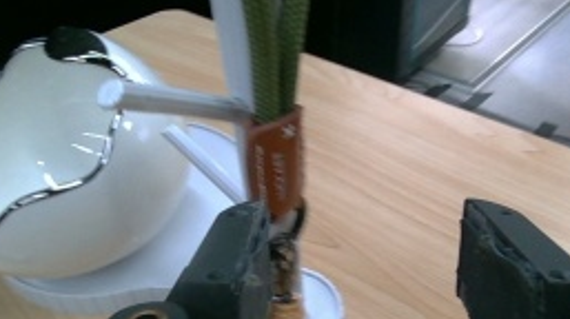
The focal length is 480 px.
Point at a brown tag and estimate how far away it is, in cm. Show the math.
Location: (273, 138)
Opposite edges: (246, 164), (302, 162)
Size in pixels = sqrt((302 - 246)^2 + (164 - 162)^2) = 56 px
Physical size: about 1.7 cm
Distance from the camera = focal length * physical size / size in pixels = 480 * 1.7 / 56 = 14.6 cm
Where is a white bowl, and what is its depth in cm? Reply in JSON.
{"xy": [29, 145], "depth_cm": 28.9}
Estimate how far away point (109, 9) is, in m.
0.910
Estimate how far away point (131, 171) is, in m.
0.221
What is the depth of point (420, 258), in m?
0.285
